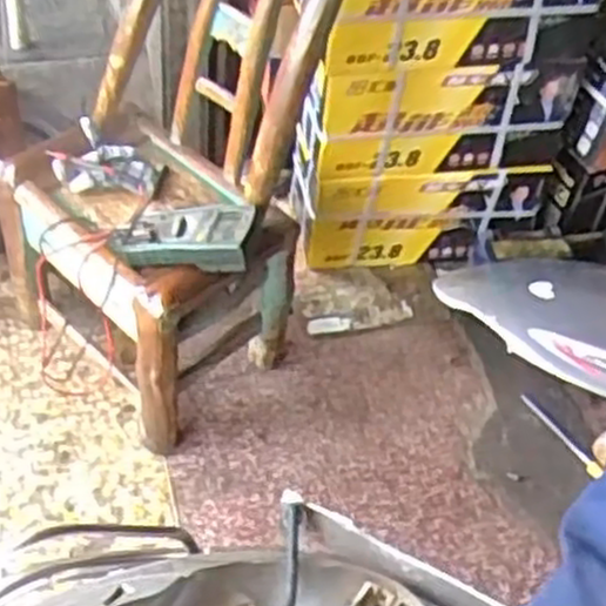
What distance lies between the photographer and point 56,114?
1803 mm

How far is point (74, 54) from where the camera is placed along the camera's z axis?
6.723 ft

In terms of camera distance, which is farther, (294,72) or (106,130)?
(106,130)

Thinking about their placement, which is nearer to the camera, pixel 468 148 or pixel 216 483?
pixel 216 483

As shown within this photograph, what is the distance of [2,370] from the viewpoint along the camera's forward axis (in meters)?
1.475

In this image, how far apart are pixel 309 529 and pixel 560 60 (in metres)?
0.978

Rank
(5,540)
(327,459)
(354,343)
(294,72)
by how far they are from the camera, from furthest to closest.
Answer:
1. (354,343)
2. (327,459)
3. (5,540)
4. (294,72)

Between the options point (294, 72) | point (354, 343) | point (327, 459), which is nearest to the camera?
point (294, 72)

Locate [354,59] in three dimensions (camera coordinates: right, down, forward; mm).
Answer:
(74, -355, 1329)

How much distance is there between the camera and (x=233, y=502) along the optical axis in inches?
53.18

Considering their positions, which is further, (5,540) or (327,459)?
(327,459)

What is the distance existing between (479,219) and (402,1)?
489 mm

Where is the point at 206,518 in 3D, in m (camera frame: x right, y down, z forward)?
(-0.140, 0.311, 1.330)

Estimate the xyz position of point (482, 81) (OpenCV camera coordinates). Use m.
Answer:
(0.280, -0.347, 1.445)

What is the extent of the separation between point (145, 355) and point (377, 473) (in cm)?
42.9

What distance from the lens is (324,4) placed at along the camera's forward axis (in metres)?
1.101

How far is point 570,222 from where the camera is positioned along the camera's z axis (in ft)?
5.587

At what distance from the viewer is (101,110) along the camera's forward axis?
1373 mm

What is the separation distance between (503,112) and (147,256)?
665mm

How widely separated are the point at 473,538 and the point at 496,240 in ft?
1.889

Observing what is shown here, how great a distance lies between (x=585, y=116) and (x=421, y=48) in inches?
14.59

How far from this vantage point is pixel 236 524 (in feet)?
4.357

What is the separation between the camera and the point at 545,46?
1.427m
